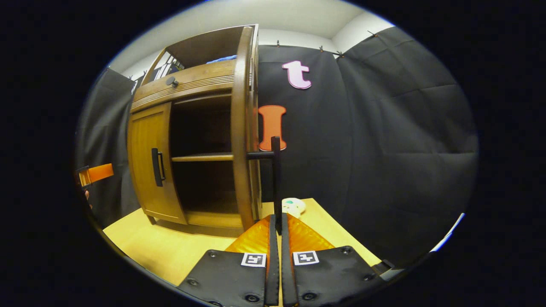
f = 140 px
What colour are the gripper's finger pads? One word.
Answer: Orange
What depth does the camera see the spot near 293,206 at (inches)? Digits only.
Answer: 25.3
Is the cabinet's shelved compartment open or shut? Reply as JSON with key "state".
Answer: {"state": "open"}
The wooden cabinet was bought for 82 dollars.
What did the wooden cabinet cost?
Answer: 82 dollars
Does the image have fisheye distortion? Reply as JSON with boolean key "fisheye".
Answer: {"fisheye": true}
